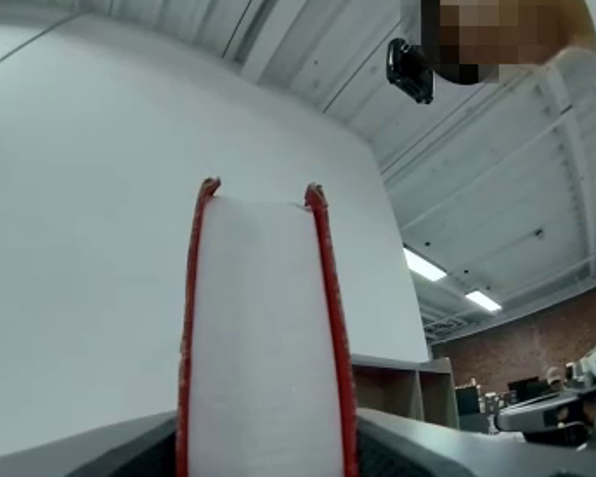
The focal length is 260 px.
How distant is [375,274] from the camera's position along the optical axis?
1063 millimetres

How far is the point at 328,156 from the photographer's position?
138.4 centimetres

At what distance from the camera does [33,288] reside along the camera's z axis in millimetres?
376

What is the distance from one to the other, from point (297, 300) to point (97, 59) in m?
1.38

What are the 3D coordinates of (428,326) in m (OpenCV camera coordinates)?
(2.583, 1.653, 4.700)

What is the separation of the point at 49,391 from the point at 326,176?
1264 mm

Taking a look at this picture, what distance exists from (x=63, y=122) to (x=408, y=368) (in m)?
1.31

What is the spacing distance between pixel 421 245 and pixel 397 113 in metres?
1.67

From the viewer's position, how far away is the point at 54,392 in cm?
30.8

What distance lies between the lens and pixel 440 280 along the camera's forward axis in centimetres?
350.2

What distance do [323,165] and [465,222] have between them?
212.0 cm

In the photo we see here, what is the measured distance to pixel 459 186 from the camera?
2.24 m

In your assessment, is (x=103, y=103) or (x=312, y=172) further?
(x=312, y=172)

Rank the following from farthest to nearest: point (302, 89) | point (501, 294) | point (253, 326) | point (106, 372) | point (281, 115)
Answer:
point (501, 294) > point (302, 89) > point (281, 115) > point (106, 372) > point (253, 326)

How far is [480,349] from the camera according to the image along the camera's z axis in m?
4.27

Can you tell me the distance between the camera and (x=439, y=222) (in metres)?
2.63

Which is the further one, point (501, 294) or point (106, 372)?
point (501, 294)

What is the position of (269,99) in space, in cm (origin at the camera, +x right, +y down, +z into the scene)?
(-14.5, -77.5, 139.2)

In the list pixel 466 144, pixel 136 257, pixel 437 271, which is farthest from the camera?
pixel 437 271

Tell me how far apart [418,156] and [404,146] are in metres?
0.17

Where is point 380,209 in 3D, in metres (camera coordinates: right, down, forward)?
(0.447, -0.164, 1.418)

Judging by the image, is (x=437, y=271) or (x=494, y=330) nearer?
(x=437, y=271)

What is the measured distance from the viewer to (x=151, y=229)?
23.96 inches
